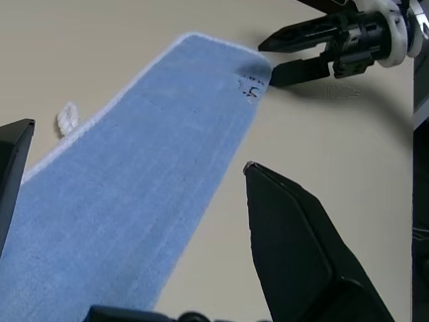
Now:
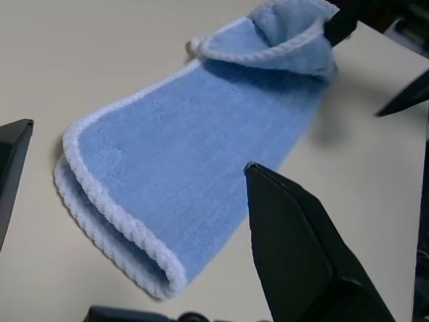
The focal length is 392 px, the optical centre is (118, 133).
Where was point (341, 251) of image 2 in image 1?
on the gripper
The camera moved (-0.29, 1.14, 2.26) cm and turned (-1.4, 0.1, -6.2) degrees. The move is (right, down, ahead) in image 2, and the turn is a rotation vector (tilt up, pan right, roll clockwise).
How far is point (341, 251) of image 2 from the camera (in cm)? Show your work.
Match in image 1: it moves with the camera, so can't triangulate
Depth by eye ≈ 8.4 cm
